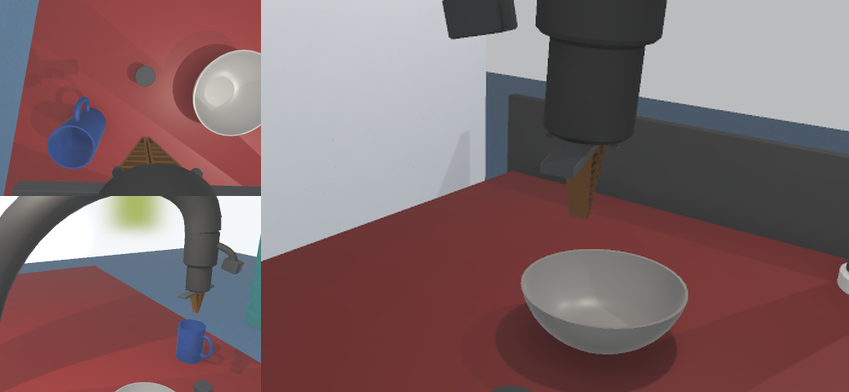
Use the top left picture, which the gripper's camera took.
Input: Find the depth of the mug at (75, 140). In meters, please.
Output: Close to 0.301 m.
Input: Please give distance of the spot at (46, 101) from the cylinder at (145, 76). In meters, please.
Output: Around 0.235 m.
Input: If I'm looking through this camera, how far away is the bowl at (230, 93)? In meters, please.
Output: Around 0.312 m.
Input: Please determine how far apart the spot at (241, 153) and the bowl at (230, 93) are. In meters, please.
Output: The distance is about 0.164 m.
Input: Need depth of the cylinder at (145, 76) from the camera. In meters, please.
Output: Looks like 0.276 m.
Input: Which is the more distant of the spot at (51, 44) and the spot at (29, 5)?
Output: That would be the spot at (29, 5).
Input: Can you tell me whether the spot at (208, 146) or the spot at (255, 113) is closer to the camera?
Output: Going with the spot at (255, 113).
